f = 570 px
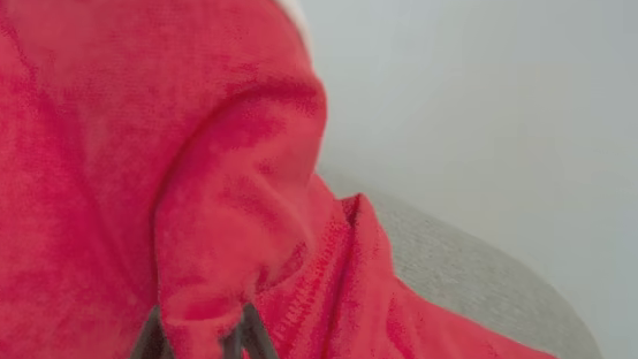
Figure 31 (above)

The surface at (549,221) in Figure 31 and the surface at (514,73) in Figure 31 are 12.8 cm apart.
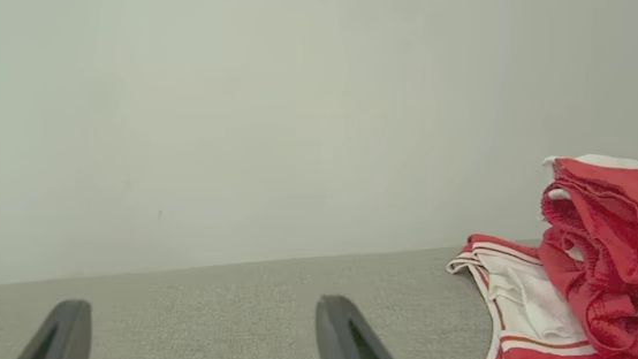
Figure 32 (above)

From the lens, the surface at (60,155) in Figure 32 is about 62.2 cm away.
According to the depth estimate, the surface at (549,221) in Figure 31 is 46.2 cm from the camera.
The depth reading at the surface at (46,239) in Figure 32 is 64.5 cm.
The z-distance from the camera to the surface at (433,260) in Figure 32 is 46.9 cm.
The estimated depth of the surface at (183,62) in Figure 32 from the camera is 61.0 cm.
